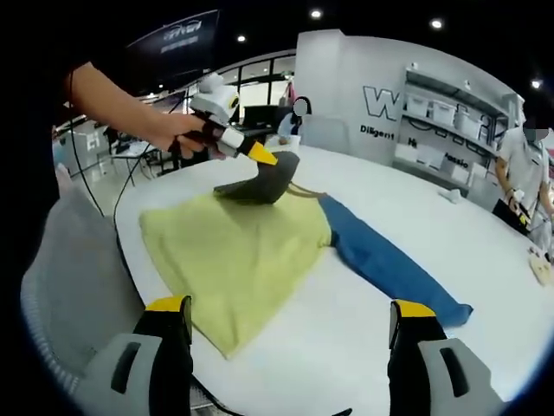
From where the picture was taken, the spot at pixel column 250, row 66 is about 3.19 m away.
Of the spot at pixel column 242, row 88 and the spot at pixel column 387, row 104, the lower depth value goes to the spot at pixel column 387, row 104.
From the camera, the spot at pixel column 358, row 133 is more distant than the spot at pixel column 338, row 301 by 2.14 m.
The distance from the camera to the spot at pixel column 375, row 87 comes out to 1.91 m.
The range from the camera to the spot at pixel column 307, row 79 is 2.21 m.
